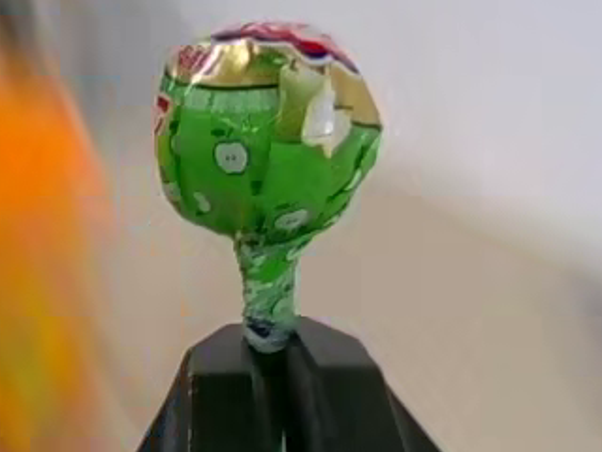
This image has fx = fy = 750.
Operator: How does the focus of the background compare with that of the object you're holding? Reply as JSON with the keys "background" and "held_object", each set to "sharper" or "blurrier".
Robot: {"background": "blurrier", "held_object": "sharper"}
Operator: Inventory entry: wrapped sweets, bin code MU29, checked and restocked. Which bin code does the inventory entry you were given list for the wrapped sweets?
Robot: MU29
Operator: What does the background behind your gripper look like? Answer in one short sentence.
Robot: It is a plain, pale grey and beige blur, with a bright orange and yellow patch at the left.
Operator: please estimate depth for the green lollipop at pixel 268,151
In millimeters, please. Just the number.
Robot: 77
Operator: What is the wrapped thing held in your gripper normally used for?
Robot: Eating as a sweet treat
